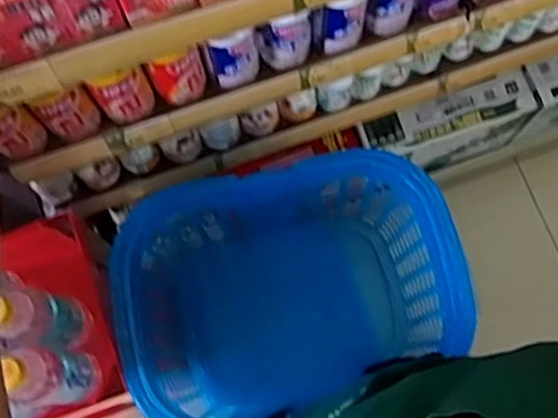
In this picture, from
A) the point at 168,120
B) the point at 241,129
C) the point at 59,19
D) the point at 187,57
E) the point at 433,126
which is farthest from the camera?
the point at 433,126

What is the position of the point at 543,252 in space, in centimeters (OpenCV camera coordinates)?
(61.8, 10.3, 156.6)

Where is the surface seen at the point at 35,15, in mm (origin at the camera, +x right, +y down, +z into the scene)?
(-204, -162, 580)

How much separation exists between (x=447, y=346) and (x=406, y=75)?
41.3 cm

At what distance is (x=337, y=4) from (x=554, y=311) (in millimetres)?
1128

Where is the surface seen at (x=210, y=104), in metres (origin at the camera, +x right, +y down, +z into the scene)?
(-0.083, -0.128, 0.840)

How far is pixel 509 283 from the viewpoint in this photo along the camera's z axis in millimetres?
1646

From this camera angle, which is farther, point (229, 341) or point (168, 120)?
point (229, 341)

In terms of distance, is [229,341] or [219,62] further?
[229,341]

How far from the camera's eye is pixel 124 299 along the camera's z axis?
0.822m

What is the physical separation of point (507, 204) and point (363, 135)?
542 millimetres

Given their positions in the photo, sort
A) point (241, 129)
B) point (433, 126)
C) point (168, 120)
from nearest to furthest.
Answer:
point (168, 120), point (241, 129), point (433, 126)

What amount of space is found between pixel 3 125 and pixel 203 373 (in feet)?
1.584

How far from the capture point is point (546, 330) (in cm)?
158.6

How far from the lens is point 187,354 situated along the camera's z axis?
1.033 meters

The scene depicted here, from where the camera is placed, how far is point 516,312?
1.645m

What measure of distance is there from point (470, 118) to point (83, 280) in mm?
770

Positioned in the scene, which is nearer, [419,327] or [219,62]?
[219,62]

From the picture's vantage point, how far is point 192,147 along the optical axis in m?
0.979

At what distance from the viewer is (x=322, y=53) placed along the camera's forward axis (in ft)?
2.751

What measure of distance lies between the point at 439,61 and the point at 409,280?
34.2 centimetres

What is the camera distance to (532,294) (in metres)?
1.614

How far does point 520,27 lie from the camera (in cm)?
102.6
